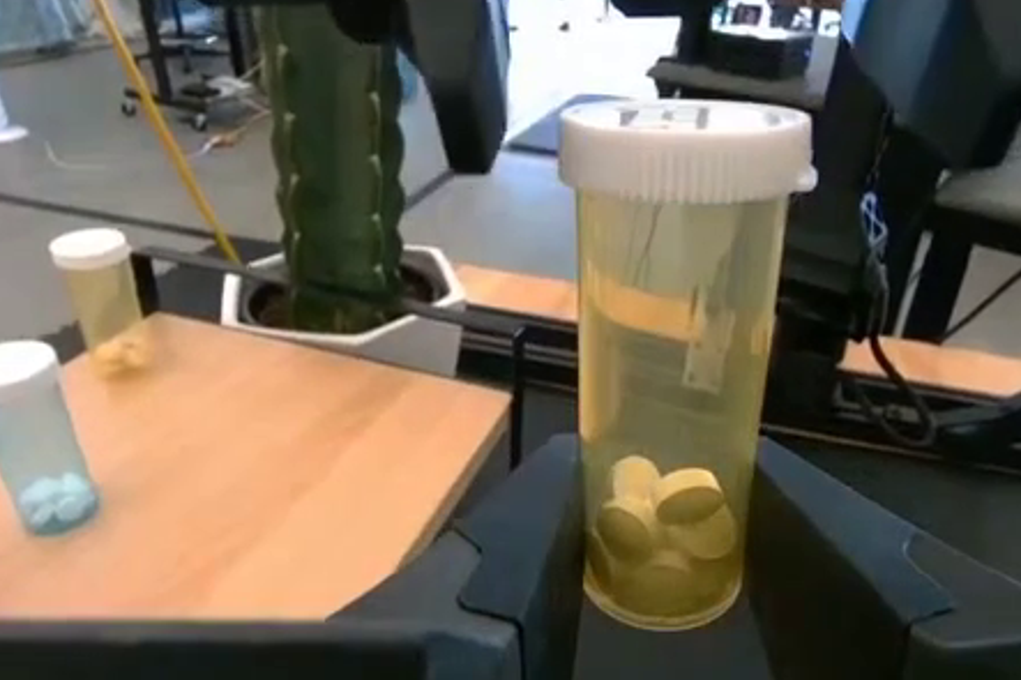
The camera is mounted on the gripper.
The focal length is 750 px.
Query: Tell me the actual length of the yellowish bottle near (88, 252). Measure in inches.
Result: 2.5 inches
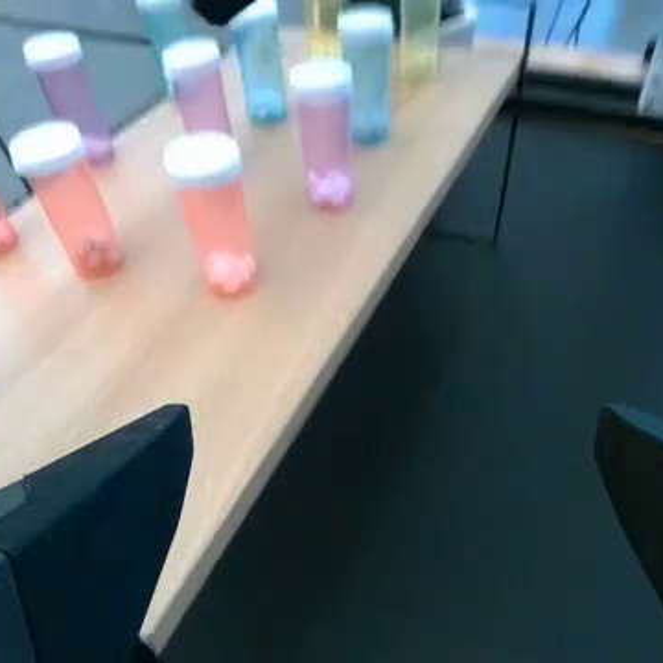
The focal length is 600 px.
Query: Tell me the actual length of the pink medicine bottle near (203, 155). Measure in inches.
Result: 2.5 inches
